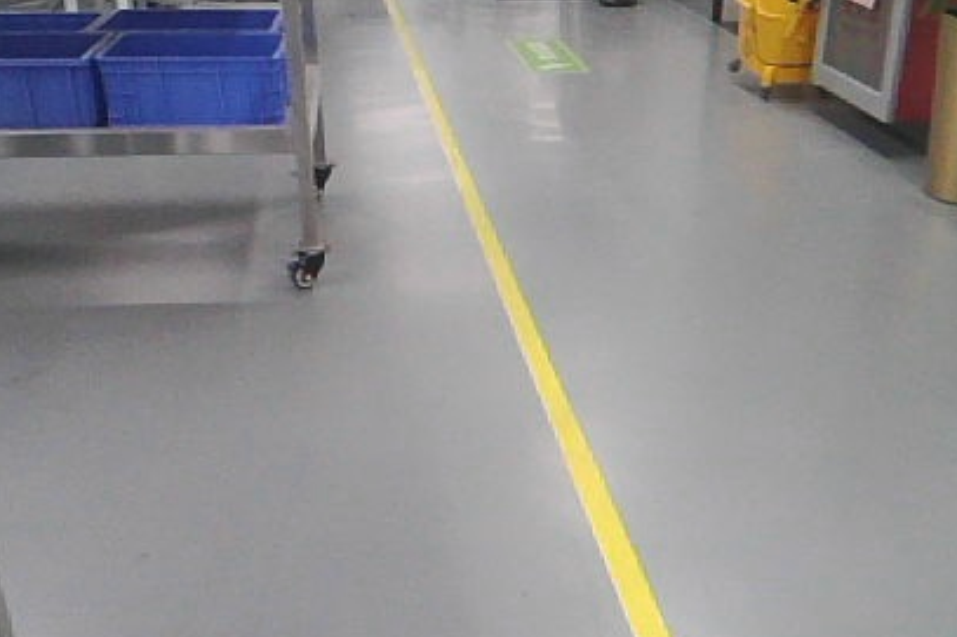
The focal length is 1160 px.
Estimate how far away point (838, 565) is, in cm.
189.1
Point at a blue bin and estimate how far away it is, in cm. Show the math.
Location: (161, 78)
Endpoints: (102, 79), (288, 79)
Size in the image = 288 - 102 = 186 px
True size ≈ 41.2 cm
Distance = focal length × true size / size in the image = 1160 × 41.2 / 186 = 256.9 cm
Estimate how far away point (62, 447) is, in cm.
216.4
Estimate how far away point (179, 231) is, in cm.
317.8
